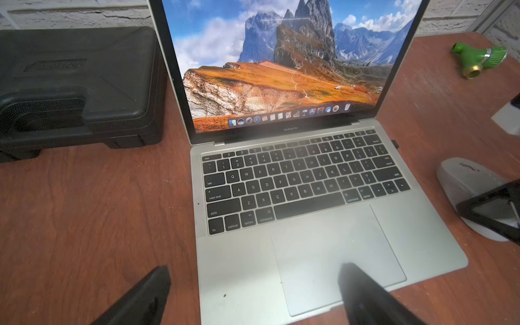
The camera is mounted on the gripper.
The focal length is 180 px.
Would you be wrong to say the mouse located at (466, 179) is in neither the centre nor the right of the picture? yes
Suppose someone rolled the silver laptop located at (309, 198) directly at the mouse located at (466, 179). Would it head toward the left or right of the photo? right
